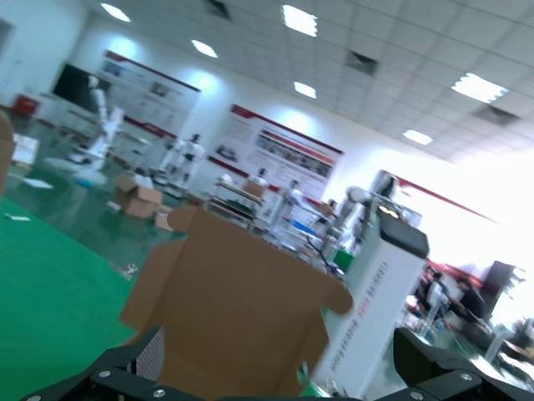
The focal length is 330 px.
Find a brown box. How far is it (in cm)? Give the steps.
Position in the image: (241, 309)
Edge pixels: (141, 273), (315, 367)
Apparent size = √((315 - 141)² + (367 - 273)²) = 198 px
True size ≈ 28.8 cm
Distance from the camera = focal length × true size / apparent size = 330 × 28.8 / 198 = 48.0 cm
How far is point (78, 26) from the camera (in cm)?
593.6
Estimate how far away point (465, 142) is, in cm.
560.8
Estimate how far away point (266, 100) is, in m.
6.398
